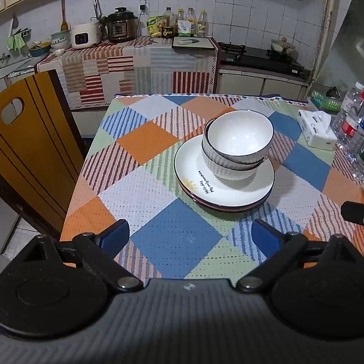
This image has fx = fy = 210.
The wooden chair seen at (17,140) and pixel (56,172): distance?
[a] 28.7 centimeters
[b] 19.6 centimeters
b

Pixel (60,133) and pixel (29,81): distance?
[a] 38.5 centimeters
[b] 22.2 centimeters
b

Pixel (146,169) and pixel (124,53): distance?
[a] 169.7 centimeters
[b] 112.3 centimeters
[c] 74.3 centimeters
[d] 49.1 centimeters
b

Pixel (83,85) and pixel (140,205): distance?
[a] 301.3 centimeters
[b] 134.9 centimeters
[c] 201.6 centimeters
b

